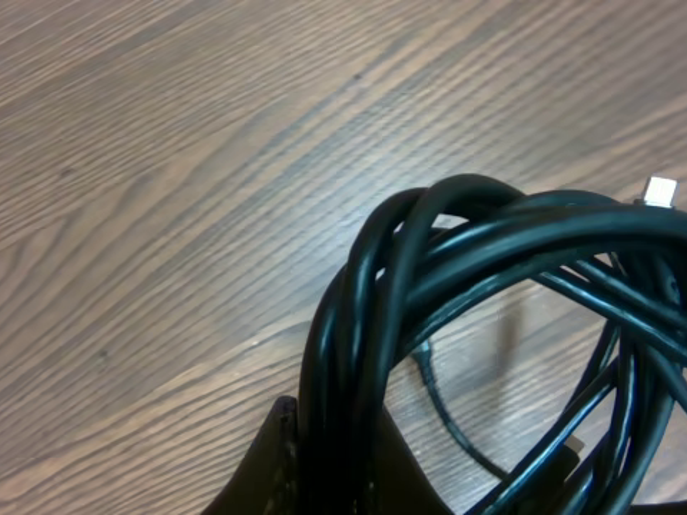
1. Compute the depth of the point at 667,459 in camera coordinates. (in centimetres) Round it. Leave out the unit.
24
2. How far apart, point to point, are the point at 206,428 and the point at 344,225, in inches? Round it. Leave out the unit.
5
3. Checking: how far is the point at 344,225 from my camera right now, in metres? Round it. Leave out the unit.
0.27
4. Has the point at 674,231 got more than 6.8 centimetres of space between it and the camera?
Yep
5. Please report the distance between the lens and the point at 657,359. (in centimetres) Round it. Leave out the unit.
10
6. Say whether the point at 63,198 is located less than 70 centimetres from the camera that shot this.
Yep
